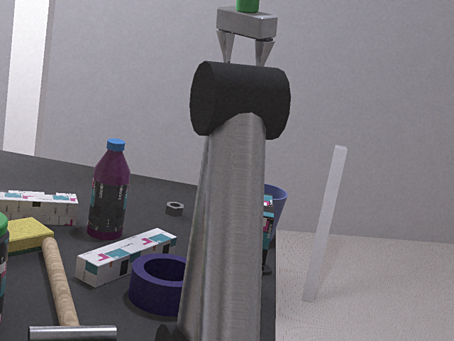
Operator: Tell me which of the bottle @ 109,193 and the hammer @ 65,306 sits nearer to the lens.
Robot: hammer
Operator: Tell me which of the box @ 121,256 and the nut @ 174,209 sits nearer to the lens.
Robot: box
Operator: Tell me which of the spot at 220,234 and the spot at 143,189 sits nearer to the lens.
Robot: spot at 220,234
